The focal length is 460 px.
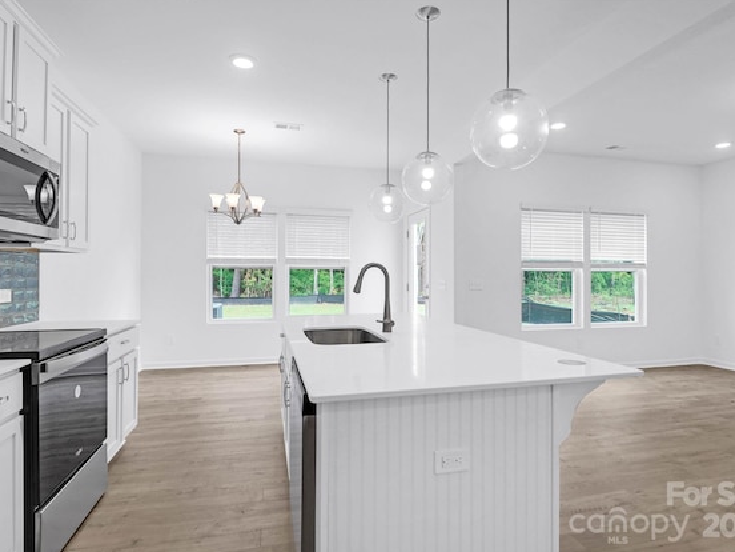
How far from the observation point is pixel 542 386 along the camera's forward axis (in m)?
1.55

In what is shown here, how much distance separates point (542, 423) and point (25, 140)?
277 cm

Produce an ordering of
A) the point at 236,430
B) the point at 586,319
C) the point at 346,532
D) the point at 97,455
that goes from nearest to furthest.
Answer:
1. the point at 346,532
2. the point at 97,455
3. the point at 236,430
4. the point at 586,319

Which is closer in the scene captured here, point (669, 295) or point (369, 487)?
point (369, 487)

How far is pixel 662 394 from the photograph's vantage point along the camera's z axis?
452 cm

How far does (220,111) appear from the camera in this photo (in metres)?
4.26

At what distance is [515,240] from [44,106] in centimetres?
461

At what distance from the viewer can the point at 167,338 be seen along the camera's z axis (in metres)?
5.77

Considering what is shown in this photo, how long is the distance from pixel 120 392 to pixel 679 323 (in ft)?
21.3

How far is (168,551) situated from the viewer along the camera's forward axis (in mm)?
2006

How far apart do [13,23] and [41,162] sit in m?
0.65

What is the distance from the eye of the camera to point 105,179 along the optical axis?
14.7 feet

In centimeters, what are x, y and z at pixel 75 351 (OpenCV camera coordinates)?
(-134, 34, 213)

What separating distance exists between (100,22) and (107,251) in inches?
91.6

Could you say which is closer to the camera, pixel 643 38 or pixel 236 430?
pixel 643 38

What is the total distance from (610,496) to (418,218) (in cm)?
429

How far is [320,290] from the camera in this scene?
250 inches

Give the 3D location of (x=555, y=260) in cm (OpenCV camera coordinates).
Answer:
(235, -19, 564)

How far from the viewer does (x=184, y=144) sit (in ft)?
17.5

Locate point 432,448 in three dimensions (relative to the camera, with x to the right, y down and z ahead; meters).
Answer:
(0.21, 0.56, 1.49)

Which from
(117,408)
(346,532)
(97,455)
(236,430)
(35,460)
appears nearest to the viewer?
(346,532)

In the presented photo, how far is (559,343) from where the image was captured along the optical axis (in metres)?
5.60

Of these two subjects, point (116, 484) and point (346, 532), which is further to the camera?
point (116, 484)
